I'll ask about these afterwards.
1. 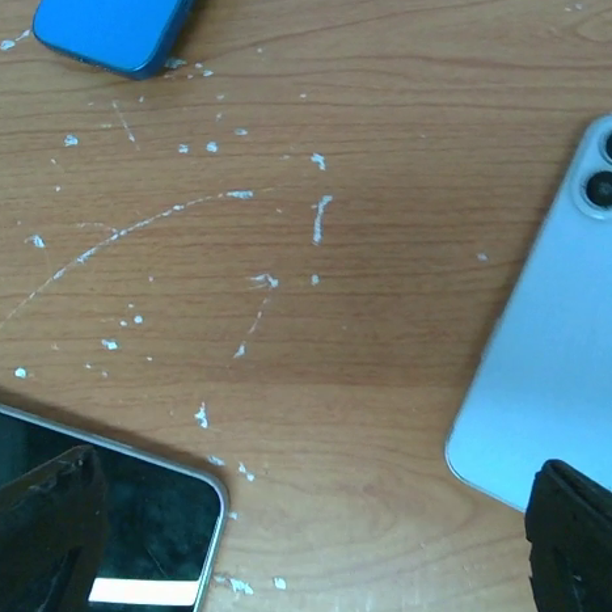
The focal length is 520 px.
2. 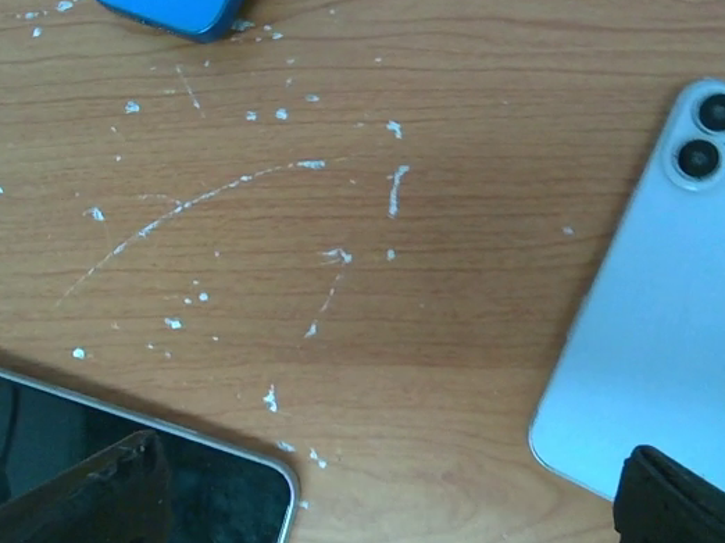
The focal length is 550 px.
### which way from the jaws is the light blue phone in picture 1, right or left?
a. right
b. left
a

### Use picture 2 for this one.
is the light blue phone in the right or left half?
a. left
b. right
b

